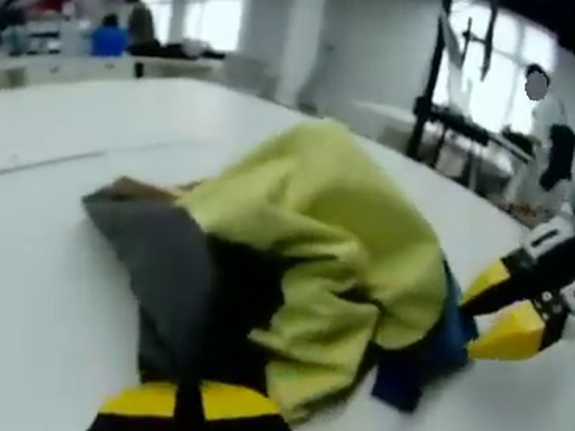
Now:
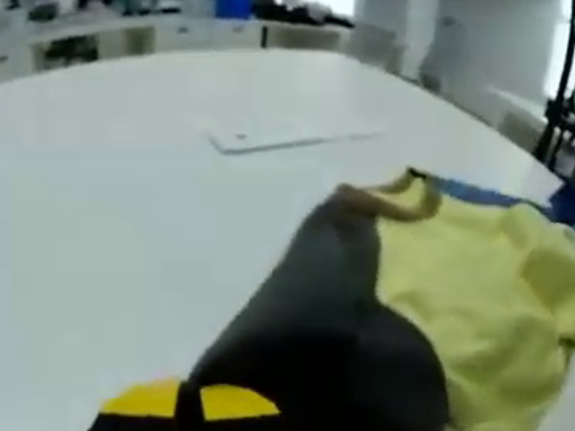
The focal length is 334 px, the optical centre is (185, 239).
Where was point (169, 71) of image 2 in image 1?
[3, 105]
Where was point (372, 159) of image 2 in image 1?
[160, 163]
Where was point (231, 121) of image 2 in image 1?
[22, 144]
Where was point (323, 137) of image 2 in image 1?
[112, 148]
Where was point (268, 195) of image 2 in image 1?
[12, 206]
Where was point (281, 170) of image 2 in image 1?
[41, 182]
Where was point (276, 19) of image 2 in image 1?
[150, 55]
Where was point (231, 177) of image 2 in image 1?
out of view
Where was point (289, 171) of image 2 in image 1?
[48, 183]
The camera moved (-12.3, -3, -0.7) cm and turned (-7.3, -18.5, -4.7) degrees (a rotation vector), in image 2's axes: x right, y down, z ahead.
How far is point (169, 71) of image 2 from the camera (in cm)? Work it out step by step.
Match in image 1: (3, 105)
Lens distortion: too large to triangulate
Depth by eye ~ 62.5 cm
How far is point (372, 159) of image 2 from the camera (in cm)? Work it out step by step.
Match in image 1: (160, 163)
Lens distortion: too large to triangulate
Depth by eye ~ 33.1 cm
